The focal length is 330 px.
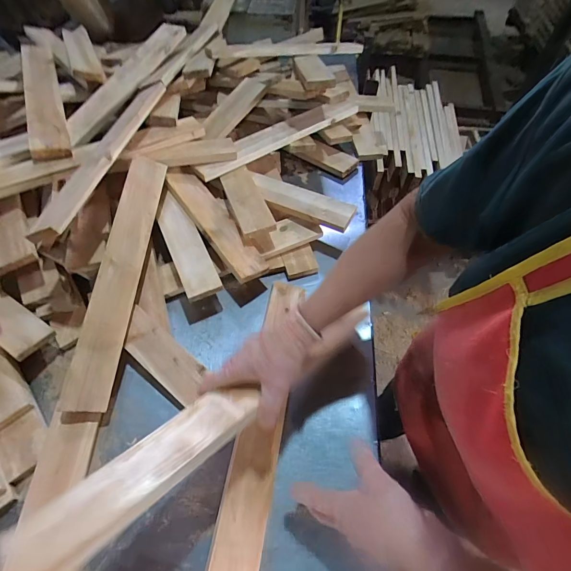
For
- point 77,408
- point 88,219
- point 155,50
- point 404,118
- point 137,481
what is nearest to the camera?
point 137,481

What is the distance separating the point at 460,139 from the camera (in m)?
1.405

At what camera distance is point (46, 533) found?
11.85 inches

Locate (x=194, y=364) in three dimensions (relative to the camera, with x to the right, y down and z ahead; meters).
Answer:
(-0.160, 0.140, 0.589)

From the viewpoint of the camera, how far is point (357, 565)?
0.472 metres

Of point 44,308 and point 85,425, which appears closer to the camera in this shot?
point 85,425

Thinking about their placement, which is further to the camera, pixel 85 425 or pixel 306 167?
pixel 306 167

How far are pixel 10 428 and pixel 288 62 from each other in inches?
49.08

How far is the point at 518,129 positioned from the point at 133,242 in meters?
0.617

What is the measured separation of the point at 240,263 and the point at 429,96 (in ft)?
3.839

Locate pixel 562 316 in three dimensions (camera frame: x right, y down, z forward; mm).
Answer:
(185, 21, 224)

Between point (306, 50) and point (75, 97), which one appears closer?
point (75, 97)

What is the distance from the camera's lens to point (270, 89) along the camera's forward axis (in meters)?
0.906

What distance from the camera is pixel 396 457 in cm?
120.8

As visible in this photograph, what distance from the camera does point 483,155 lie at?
286 mm

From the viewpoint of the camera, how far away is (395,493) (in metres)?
0.374

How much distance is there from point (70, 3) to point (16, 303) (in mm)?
1554

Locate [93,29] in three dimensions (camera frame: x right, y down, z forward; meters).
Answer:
(-0.907, -1.210, 1.580)

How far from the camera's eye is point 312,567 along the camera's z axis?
46.7cm

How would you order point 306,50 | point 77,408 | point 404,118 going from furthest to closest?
point 404,118 > point 306,50 > point 77,408

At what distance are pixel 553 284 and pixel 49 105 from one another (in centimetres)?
98.3

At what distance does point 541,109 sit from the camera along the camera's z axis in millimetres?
229

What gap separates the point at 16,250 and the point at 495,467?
0.763 meters
